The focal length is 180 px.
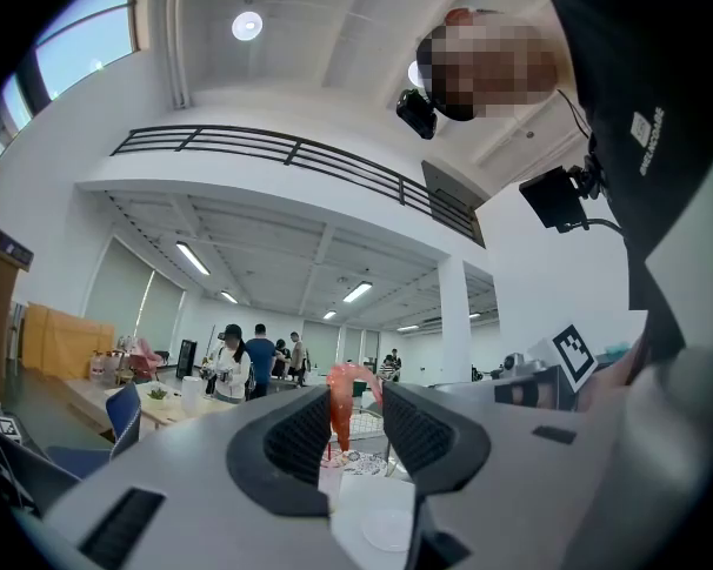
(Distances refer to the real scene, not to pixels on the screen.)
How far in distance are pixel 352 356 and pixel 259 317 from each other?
302.6 cm

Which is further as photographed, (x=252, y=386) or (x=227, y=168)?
(x=252, y=386)

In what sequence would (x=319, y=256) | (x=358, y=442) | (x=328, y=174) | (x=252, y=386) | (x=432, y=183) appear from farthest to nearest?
(x=432, y=183), (x=319, y=256), (x=328, y=174), (x=252, y=386), (x=358, y=442)

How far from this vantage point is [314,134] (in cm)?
229.6

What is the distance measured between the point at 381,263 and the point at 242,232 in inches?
84.34

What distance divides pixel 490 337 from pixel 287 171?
5.324 m

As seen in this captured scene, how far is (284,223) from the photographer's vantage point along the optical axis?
6.756ft

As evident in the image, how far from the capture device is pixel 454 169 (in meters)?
3.051

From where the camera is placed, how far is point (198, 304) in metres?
4.176

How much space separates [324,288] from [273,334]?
94.91 inches

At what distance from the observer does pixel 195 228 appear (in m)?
1.940

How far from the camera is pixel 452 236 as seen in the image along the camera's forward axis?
207.6cm

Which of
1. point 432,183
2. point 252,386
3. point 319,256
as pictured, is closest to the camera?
point 252,386

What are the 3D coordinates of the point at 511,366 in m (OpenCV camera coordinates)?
(0.222, 0.113, 0.191)

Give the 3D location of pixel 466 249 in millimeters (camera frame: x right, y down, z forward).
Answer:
(1449, -475, 2115)

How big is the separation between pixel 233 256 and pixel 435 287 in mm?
3876

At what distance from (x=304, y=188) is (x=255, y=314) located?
455.0cm

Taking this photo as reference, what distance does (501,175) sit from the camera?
11.647 ft

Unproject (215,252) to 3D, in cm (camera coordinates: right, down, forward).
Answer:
(-252.5, -61.8, 267.3)

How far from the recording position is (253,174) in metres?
1.386

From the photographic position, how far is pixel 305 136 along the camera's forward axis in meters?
2.201

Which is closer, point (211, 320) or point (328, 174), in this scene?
point (328, 174)

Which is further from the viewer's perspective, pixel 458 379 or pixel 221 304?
pixel 221 304
